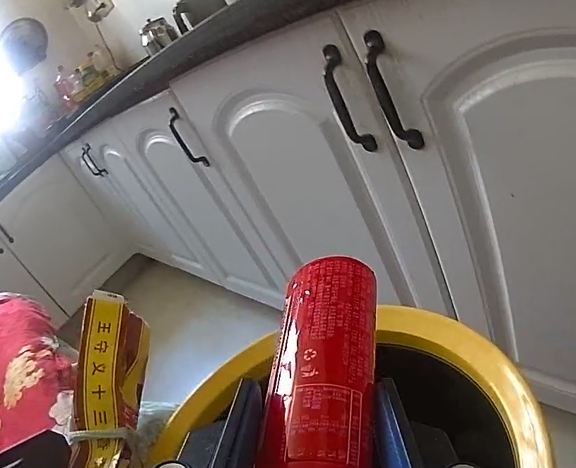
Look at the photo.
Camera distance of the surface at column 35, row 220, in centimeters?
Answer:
approx. 158.7 cm
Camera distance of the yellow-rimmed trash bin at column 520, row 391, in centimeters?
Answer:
approx. 18.7 cm
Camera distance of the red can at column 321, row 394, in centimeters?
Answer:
approx. 10.5 cm
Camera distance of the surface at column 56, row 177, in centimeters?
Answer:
approx. 163.2 cm
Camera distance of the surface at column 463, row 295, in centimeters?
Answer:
approx. 52.0 cm
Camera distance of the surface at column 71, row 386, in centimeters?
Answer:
approx. 33.2 cm
